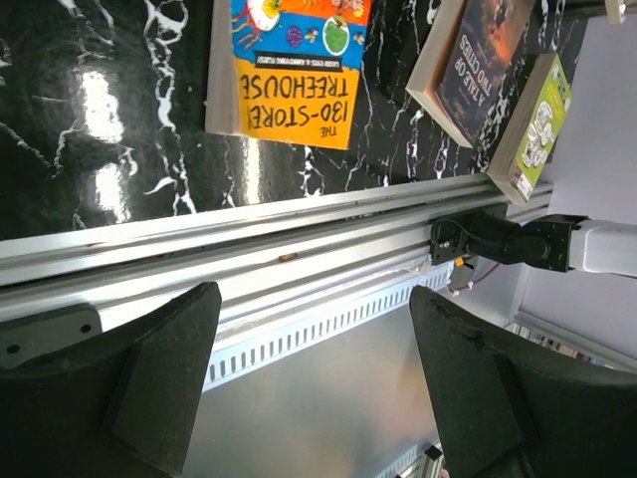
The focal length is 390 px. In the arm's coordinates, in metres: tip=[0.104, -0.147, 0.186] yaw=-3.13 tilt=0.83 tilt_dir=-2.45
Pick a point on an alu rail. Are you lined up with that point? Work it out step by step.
Alu rail: at (299, 268)
Going straight down, the gripper lands at: (154, 194)
Gap right in the picture ≈ 0.129 m
Gap up in the picture ≈ -0.097 m
Picture right, in the arm's axes = (cos(yaw), sin(yaw)) = (cos(-3.13), sin(-3.13)) = (-1.000, -0.012)
Picture up, in the arm's axes = (-sin(yaw), cos(yaw)) = (0.012, -1.000)
Move = gap right × picture right + gap up × picture up = 0.129 × (-1.000, -0.012) + (-0.097) × (0.012, -1.000) = (-0.130, 0.095) m
Target = tip + move = (0.104, -0.147) + (-0.130, 0.095) = (-0.026, -0.052) m
Distance to move = √((-0.130)² + 0.095²) = 0.161 m
Lined up (within 0.02 m)? 0.161 ≥ 0.02, so no
